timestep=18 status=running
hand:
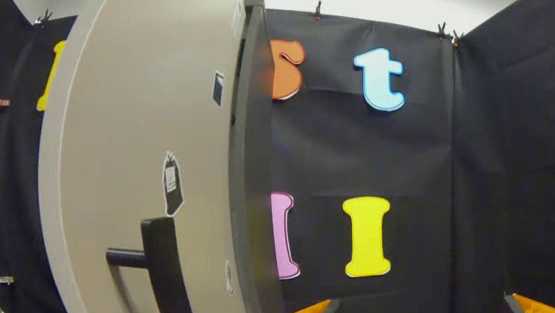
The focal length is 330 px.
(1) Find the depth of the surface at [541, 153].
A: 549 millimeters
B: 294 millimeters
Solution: A: 549 millimeters
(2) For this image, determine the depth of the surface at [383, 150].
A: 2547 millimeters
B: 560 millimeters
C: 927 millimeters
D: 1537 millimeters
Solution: C: 927 millimeters
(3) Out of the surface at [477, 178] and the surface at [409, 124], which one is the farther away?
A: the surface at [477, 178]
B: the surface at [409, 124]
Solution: B: the surface at [409, 124]
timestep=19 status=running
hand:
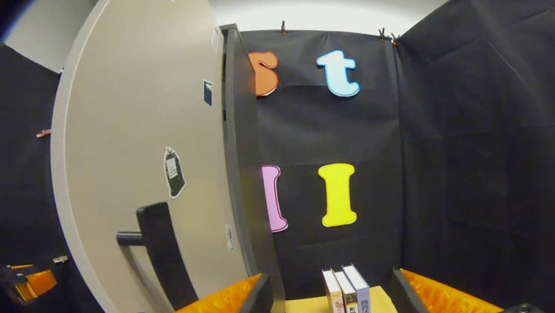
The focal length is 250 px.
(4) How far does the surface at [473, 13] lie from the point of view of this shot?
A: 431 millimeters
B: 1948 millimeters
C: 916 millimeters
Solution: A: 431 millimeters
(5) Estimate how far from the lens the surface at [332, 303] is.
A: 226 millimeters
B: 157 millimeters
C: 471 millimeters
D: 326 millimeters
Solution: C: 471 millimeters
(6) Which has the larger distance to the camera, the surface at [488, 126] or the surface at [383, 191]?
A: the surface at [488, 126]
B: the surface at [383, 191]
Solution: B: the surface at [383, 191]
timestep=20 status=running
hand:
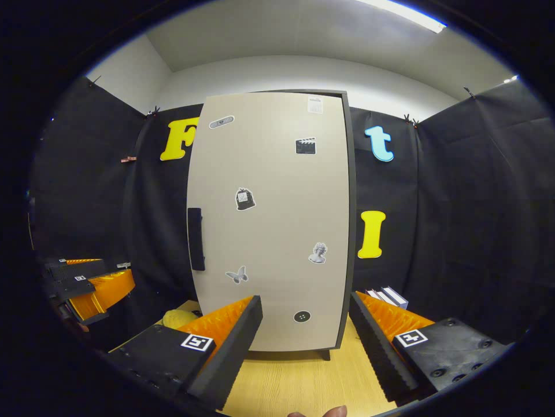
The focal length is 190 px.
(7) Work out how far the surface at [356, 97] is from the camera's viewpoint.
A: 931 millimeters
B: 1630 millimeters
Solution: A: 931 millimeters
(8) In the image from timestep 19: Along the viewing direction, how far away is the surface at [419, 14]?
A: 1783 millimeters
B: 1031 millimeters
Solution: B: 1031 millimeters
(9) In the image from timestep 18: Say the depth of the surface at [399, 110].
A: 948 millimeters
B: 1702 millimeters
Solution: A: 948 millimeters
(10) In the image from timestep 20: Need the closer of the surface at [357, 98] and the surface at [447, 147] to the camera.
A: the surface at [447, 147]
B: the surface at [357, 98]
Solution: A: the surface at [447, 147]
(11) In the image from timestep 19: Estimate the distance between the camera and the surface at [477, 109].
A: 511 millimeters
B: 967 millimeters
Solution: A: 511 millimeters
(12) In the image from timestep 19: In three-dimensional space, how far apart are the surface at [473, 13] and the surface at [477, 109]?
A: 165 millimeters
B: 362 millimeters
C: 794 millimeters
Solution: B: 362 millimeters
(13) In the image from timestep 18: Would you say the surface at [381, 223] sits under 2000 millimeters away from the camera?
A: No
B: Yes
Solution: B: Yes
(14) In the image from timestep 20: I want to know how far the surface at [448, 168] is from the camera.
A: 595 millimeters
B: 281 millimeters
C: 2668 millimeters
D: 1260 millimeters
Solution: A: 595 millimeters
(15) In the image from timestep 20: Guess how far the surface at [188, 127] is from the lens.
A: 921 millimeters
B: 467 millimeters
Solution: A: 921 millimeters
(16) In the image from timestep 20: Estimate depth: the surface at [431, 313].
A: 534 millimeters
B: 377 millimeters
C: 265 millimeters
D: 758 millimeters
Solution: A: 534 millimeters
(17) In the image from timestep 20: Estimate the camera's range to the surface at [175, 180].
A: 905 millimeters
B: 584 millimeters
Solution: A: 905 millimeters
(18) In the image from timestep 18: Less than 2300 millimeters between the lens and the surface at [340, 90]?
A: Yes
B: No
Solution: A: Yes
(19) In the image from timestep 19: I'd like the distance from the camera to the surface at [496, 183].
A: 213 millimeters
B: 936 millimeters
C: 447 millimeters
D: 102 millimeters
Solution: C: 447 millimeters
